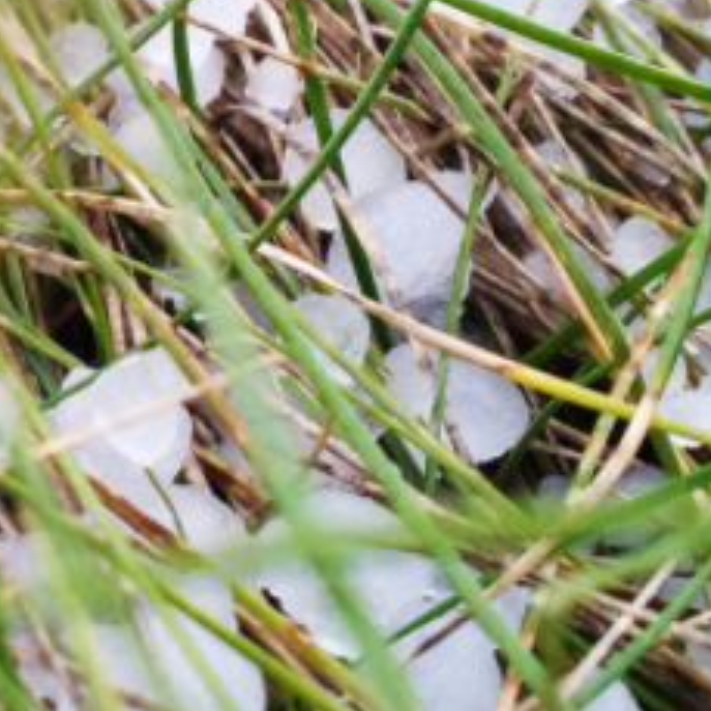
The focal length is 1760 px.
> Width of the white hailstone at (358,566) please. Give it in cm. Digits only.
1.2
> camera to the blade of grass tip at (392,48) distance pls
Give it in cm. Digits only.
10.8
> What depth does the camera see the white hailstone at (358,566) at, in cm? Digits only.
10.3
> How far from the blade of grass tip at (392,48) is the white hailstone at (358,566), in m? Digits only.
0.031
